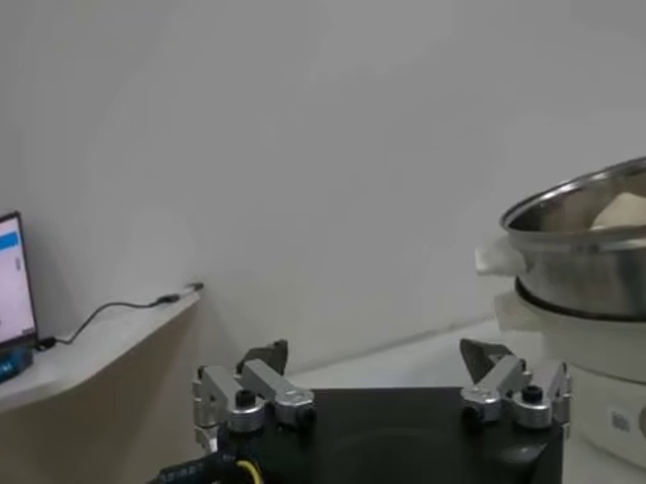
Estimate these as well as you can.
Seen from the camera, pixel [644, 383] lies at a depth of 31.3 centimetres.
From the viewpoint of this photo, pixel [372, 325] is 77.9 centimetres away.
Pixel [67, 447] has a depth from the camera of 92.0 centimetres.
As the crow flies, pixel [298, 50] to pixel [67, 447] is 90.8 centimetres.
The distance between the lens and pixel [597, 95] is 65.1 centimetres.
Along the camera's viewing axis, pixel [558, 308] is 35.2 centimetres out.
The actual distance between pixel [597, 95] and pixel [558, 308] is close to 47.6 centimetres.
